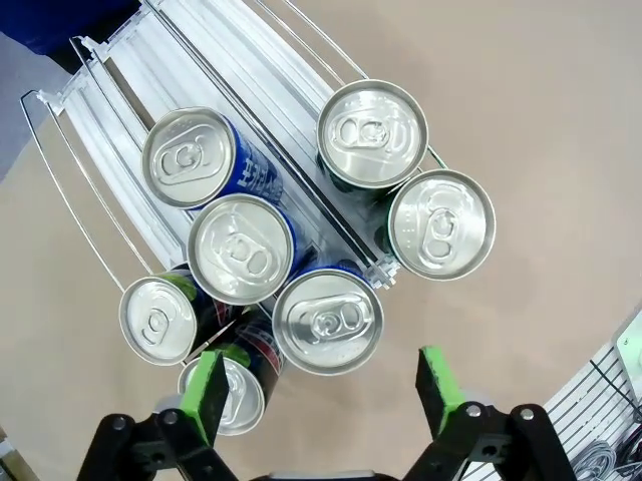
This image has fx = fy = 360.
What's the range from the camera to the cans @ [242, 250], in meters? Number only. 0.165
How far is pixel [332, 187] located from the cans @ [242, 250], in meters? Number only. 0.148
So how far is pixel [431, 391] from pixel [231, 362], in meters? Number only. 0.110
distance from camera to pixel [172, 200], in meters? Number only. 0.169
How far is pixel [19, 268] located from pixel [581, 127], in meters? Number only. 0.646
